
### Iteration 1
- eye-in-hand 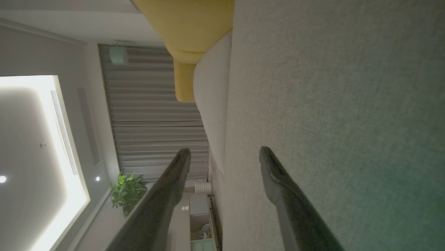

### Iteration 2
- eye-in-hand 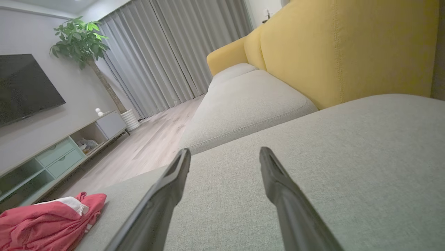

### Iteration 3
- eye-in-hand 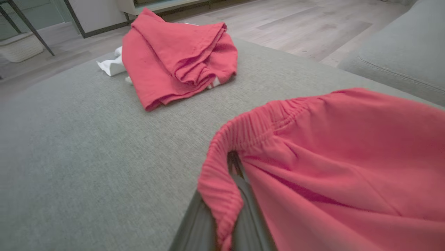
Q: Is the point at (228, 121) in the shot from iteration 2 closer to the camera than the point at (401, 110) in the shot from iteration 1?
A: no
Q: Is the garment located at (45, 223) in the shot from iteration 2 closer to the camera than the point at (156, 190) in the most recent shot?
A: no
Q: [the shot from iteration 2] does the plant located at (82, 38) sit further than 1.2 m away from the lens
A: yes
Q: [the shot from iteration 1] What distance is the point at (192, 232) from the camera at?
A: 2.88 m
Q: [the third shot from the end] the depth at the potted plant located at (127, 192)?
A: 3.15 m
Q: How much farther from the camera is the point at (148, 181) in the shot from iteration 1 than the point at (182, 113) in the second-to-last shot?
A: 1.20 m
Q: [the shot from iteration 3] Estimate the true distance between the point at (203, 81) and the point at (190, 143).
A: 0.09 m
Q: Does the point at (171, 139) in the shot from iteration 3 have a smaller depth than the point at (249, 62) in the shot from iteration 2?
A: yes
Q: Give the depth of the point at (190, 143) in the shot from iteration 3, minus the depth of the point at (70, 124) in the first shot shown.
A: -2.52 m
